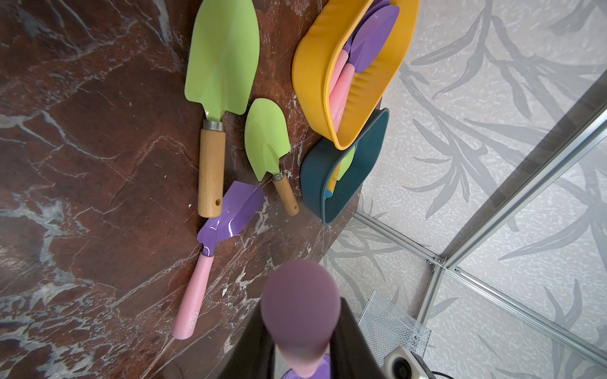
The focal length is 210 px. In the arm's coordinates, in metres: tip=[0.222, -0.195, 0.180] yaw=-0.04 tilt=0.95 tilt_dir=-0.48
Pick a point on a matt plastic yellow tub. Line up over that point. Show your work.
Matt plastic yellow tub: at (323, 41)
Going straight down, the gripper lands at: (131, 153)
Gap right in the picture ~ 0.198 m
Gap up in the picture ~ 0.038 m
Picture right, in the arm's axes = (cos(yaw), sin(yaw)) = (cos(-0.04), sin(-0.04)) = (0.999, -0.040)
Picture up, in the arm's axes = (-sin(yaw), cos(yaw)) = (0.040, 0.999)
Move = gap right * picture right + gap up * picture up = 0.198 * (0.999, -0.040) + 0.038 * (0.040, 0.999) = (0.199, 0.030) m
Target = tip + move = (0.222, -0.195) + (0.199, 0.030) = (0.421, -0.165) m
Distance to move = sqrt(0.199**2 + 0.030**2) = 0.201 m
Already lined up (within 0.02 m)? 0.201 >= 0.02, so no
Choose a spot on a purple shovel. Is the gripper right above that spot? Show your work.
Purple shovel: at (243, 198)
Going straight down, the gripper lands at: (131, 153)
Gap right in the picture ~ 0.070 m
Gap up in the picture ~ -0.099 m
Picture right, in the arm's axes = (cos(yaw), sin(yaw)) = (cos(-0.04), sin(-0.04)) = (0.999, -0.040)
Picture up, in the arm's axes = (-sin(yaw), cos(yaw)) = (0.040, 0.999)
Move = gap right * picture right + gap up * picture up = 0.070 * (0.999, -0.040) + (-0.099) * (0.040, 0.999) = (0.066, -0.102) m
Target = tip + move = (0.222, -0.195) + (0.066, -0.102) = (0.288, -0.297) m
Distance to move = sqrt(0.066**2 + (-0.102)**2) = 0.121 m
Lined up (within 0.02 m)? 0.121 >= 0.02, so no
